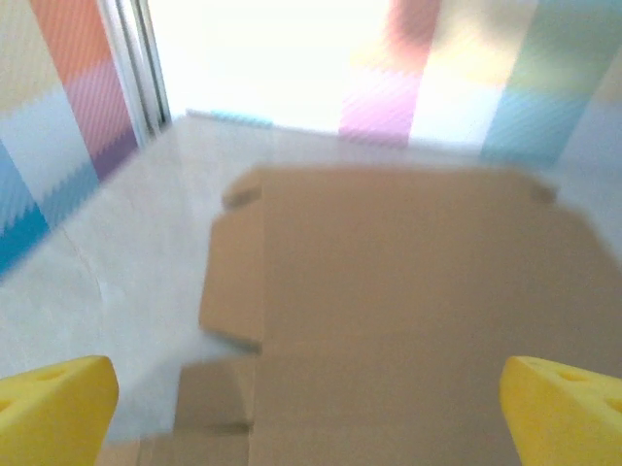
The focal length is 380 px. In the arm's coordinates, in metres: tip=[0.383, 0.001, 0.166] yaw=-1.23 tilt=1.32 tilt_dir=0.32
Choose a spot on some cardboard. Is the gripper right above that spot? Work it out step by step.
Cardboard: pixel (389, 311)
Where the gripper would land: below the image
Gap right in the image ≈ 0.072 m
Gap up in the image ≈ 0.134 m
Image right, in the arm's axes = (cos(yaw), sin(yaw)) = (cos(-1.23), sin(-1.23)) = (0.334, -0.942)
Image up, in the arm's axes = (-sin(yaw), cos(yaw)) = (0.942, 0.334)
Move = gap right × image right + gap up × image up = 0.072 × (0.334, -0.942) + 0.134 × (0.942, 0.334) = (0.150, -0.023) m
Goal = tip + move = (0.383, 0.001) + (0.150, -0.023) = (0.533, -0.022) m
Length of the move = √(0.150² + (-0.023)²) = 0.152 m
Lined up (within 0.02 m)? 0.152 ≥ 0.02, so no
